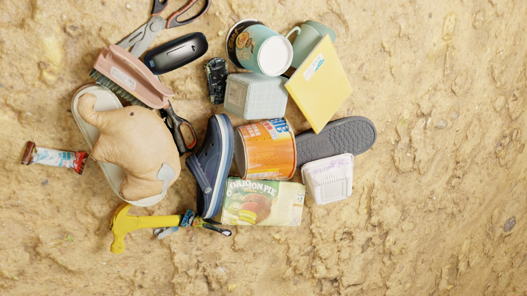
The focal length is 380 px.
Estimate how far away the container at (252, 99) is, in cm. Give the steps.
Edge pixels: (224, 96), (288, 96)
Real span across the line of sight: about 13.4 cm
Span in pixels = 288 - 224 = 64 px
Distance from the camera = focal length * real span / span in pixels = 380 * 13.4 / 64 = 79.6 cm
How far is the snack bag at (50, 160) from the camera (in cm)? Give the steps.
Edge pixels: (24, 152), (85, 164)
Real span across the line of sight: about 11.6 cm
Span in pixels = sqrt((85 - 24)^2 + (164 - 152)^2) = 62 px
Distance from the camera = focal length * real span / span in pixels = 380 * 11.6 / 62 = 71.1 cm
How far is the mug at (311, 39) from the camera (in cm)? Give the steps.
Edge pixels: (290, 65), (335, 32)
Real span across the line of sight: about 12.3 cm
Span in pixels = sqrt((335 - 290)^2 + (65 - 32)^2) = 56 px
Distance from the camera = focal length * real span / span in pixels = 380 * 12.3 / 56 = 83.5 cm
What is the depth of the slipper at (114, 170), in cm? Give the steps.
Edge pixels: (76, 91), (160, 201)
Real span across the line of sight: about 27.2 cm
Span in pixels = sqrt((160 - 76)^2 + (201 - 91)^2) = 138 px
Distance from the camera = focal length * real span / span in pixels = 380 * 27.2 / 138 = 74.9 cm
